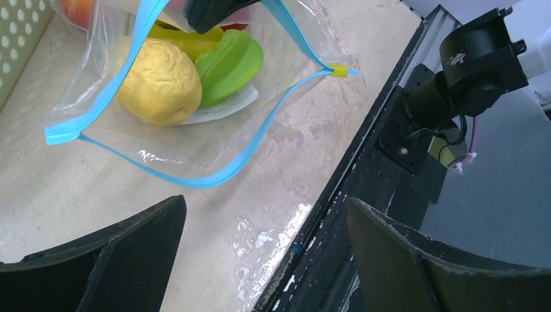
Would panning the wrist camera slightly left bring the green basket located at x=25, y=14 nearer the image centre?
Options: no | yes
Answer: yes
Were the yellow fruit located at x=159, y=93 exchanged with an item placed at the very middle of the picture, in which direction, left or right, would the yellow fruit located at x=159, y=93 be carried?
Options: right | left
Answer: right
